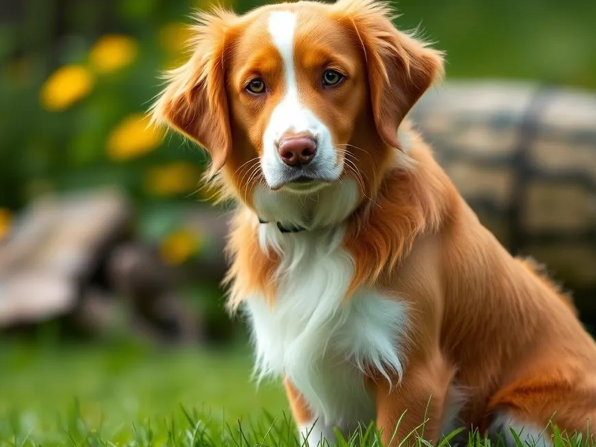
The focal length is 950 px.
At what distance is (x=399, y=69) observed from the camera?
120 inches

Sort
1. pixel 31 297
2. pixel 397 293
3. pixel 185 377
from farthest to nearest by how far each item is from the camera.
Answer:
pixel 31 297, pixel 185 377, pixel 397 293

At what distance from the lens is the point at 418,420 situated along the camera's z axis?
292cm

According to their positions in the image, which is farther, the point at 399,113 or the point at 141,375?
the point at 141,375

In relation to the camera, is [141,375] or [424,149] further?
[141,375]

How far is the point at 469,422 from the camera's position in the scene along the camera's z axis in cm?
316

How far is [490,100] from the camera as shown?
6.36 meters

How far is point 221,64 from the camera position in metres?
3.10

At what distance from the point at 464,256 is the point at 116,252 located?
15.4 ft

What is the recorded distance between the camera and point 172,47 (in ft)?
24.2

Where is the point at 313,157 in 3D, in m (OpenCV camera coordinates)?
(0.04, -0.19, 2.79)

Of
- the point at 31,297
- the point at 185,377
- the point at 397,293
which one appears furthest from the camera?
the point at 31,297

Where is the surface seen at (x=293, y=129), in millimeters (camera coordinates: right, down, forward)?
(-14, -274, 2780)

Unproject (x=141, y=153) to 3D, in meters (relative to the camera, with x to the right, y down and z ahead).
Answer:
(-1.19, -0.54, 7.28)

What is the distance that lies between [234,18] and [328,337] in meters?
1.12

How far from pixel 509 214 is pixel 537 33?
5.67 metres

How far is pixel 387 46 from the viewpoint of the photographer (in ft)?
9.92

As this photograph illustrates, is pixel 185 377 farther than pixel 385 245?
Yes

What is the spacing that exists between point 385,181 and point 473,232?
1.10 feet

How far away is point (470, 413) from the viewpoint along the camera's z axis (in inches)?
124

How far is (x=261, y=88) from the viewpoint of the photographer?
2.98 meters

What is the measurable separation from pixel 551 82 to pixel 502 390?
7.40 m

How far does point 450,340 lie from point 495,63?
320 inches
